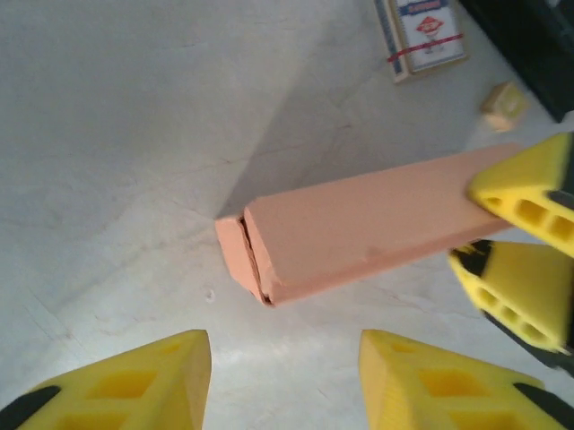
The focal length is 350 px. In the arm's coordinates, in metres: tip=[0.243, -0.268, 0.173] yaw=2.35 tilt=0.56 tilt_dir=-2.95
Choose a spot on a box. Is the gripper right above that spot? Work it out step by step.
Box: pixel (423, 38)
Where the gripper would land: (207, 269)
Error right in the picture ~ 0.155 m
Error up in the picture ~ 0.169 m
Picture right, in the arm's axes = (cos(yaw), sin(yaw)) = (cos(2.35), sin(2.35)) = (-0.703, 0.711)
Picture up, in the arm's axes = (-sin(yaw), cos(yaw)) = (-0.711, -0.703)
Move = error right * picture right + error up * picture up = 0.155 * (-0.703, 0.711) + 0.169 * (-0.711, -0.703) = (-0.229, -0.009) m
New position = tip + move = (0.243, -0.268) + (-0.229, -0.009) = (0.014, -0.277) m
Length of the move = sqrt((-0.229)**2 + (-0.009)**2) = 0.229 m
Lined up (within 0.02 m)? 0.229 >= 0.02, so no
